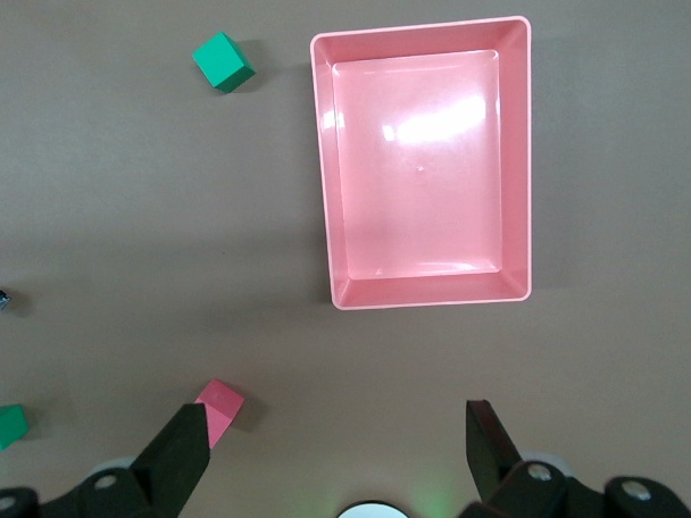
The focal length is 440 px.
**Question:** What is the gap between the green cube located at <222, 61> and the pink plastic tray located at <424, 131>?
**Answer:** about 8.9 centimetres

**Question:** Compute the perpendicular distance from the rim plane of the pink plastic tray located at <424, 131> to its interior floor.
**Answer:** about 9.2 centimetres

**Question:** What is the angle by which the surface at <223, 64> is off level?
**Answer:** about 2°

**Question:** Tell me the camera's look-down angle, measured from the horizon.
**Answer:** about 75°

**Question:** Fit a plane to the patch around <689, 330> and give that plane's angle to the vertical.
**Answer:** about 90°

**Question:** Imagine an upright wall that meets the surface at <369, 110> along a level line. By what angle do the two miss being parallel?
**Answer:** about 89°

